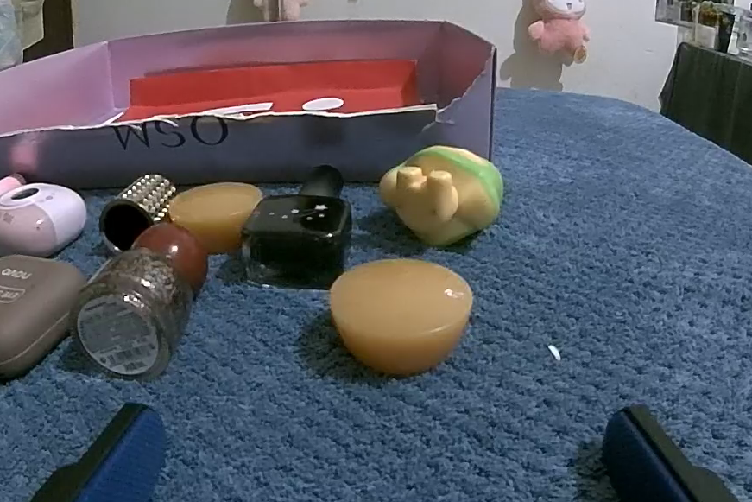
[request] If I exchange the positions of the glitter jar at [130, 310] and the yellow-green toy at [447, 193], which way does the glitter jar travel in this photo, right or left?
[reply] right
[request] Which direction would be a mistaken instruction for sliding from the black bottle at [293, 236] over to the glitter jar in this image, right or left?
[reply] right
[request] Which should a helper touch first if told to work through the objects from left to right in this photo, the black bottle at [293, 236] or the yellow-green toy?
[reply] the black bottle
